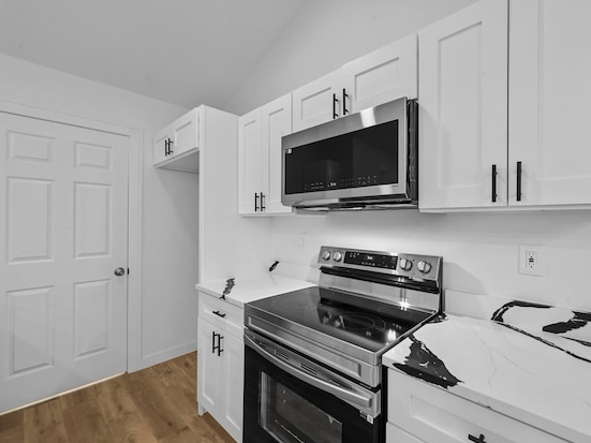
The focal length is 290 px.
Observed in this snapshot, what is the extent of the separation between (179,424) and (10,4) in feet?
9.22

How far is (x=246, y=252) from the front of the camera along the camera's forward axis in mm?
2289

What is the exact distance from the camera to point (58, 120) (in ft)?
7.54

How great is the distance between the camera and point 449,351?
3.14 ft

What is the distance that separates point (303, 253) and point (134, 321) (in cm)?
169

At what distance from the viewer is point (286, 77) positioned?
2.34 metres

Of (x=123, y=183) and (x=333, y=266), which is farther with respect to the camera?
(x=123, y=183)

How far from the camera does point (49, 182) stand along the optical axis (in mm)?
2283

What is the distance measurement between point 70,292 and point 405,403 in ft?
8.43

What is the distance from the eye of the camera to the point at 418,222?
1.52 metres

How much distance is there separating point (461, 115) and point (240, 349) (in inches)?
60.9

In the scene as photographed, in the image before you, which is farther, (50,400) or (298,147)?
(50,400)

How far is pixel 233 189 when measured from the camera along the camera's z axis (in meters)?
2.19

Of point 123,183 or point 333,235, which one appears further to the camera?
point 123,183

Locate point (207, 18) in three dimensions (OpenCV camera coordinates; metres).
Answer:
(-0.64, -1.51, 2.20)

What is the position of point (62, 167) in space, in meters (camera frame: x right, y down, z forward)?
(-1.76, -0.41, 2.33)

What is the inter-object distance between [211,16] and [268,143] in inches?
44.6

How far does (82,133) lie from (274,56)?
1.66 metres

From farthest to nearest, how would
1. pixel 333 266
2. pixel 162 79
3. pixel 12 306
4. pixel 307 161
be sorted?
pixel 162 79, pixel 12 306, pixel 333 266, pixel 307 161

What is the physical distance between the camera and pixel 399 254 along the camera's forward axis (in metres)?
1.51

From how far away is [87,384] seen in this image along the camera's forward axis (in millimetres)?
2471

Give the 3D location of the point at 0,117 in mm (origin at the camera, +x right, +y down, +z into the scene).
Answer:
(-1994, -709, 2113)

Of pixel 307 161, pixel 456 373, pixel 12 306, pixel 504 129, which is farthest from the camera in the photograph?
pixel 12 306
